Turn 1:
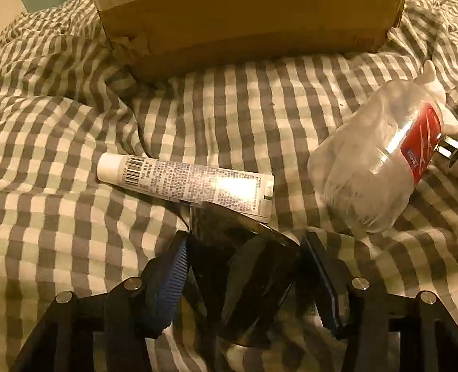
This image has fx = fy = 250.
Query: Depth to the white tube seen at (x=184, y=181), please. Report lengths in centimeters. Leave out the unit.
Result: 14.6
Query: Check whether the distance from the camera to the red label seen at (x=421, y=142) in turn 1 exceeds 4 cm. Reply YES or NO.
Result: YES.
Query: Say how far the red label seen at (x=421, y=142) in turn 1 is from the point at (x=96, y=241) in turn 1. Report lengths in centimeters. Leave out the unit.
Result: 18.1
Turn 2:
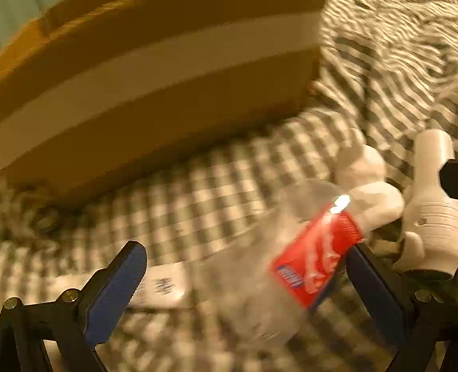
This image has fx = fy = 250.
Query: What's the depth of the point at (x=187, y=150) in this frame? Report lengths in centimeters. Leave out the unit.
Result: 19.6
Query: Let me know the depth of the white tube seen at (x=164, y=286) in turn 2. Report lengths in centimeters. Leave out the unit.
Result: 15.4
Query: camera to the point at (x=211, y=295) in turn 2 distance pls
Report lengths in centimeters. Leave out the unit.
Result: 14.6
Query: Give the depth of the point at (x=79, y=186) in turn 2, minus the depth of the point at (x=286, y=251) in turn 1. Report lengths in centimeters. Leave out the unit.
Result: 7.6
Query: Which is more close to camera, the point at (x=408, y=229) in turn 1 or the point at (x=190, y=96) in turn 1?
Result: point at (x=408, y=229) in turn 1
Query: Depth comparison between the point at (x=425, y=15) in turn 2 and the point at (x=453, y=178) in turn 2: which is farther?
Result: point at (x=425, y=15) in turn 2
